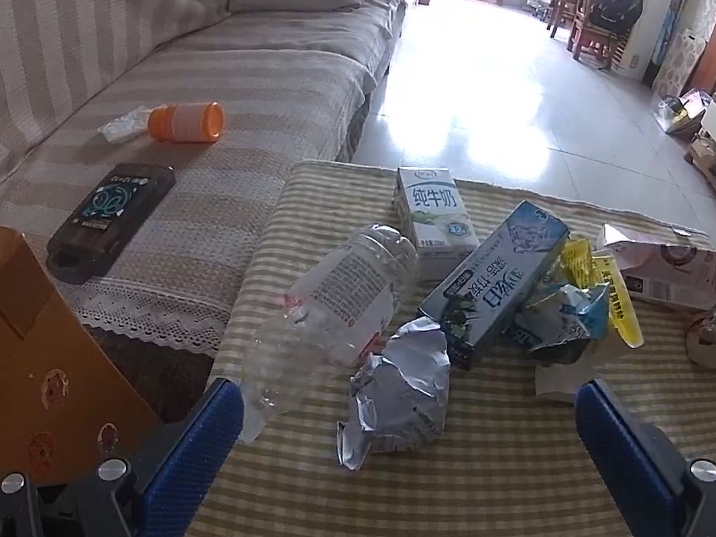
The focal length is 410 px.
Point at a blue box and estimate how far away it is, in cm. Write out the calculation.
Location: (497, 281)
Edge pixels: (468, 256), (520, 305)
Size in pixels = √((520 − 468)² + (305 − 256)²) = 71 px
Real size ≈ 5.3 cm
Distance from the camera = focal length × real size ÷ size in pixels = 410 × 5.3 ÷ 71 = 30.6 cm
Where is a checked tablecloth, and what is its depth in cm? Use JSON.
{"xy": [476, 521], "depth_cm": 21.7}
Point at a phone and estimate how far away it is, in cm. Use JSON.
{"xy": [111, 220], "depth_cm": 37.6}
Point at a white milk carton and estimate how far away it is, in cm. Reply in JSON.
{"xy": [436, 214], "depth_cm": 34.3}
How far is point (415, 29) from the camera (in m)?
2.408
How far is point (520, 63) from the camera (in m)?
2.223
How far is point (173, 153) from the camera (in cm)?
51.7
